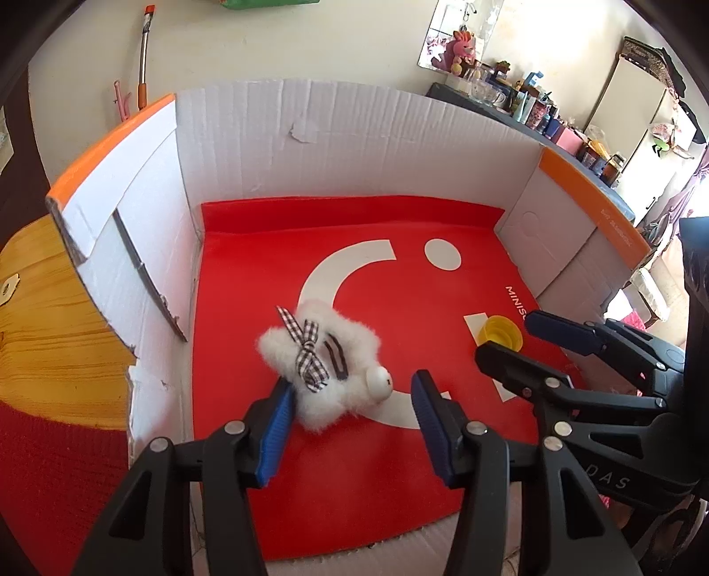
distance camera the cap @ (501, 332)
approximately 16.5 centimetres
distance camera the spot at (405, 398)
approximately 13.6 centimetres
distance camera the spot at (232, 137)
approximately 12.3 centimetres
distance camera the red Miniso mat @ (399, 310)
approximately 16.9 centimetres
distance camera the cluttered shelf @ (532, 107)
approximately 75.9 centimetres
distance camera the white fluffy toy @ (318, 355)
approximately 11.9 centimetres
